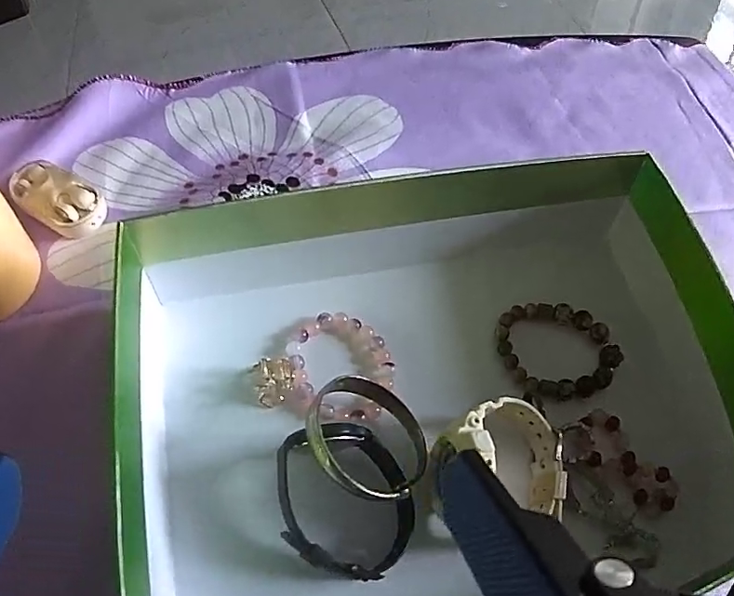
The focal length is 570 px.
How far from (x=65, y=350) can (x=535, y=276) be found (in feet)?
0.87

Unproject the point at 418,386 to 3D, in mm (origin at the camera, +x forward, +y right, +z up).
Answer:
(283, 26, -43)

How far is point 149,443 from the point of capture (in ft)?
0.76

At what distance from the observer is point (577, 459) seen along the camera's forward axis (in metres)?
0.26

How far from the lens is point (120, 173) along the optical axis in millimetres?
349

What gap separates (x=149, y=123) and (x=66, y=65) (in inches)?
39.68

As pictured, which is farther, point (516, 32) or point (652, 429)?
point (516, 32)

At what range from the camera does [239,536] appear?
0.780ft

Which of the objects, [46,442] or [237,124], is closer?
[46,442]

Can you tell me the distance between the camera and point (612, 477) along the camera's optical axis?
25.9cm

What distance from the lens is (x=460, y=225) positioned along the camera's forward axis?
296 millimetres

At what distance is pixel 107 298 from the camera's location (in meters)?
0.30

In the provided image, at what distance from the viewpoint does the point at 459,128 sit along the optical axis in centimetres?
38.6

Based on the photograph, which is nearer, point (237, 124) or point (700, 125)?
point (237, 124)

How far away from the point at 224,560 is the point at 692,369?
0.829ft

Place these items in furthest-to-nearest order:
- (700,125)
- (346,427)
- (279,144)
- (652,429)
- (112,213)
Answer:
(700,125) > (279,144) > (112,213) > (652,429) > (346,427)

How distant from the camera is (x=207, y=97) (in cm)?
39.0

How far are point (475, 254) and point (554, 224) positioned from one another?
0.164 feet

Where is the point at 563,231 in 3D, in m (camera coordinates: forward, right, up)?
(0.323, 0.117, 0.038)

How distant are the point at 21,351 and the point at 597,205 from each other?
33.7cm

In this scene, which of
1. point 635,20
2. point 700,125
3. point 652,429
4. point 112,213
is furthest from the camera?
point 635,20

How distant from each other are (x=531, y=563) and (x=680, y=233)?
9.51 inches

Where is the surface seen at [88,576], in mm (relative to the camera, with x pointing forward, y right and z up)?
(218, -121, -131)
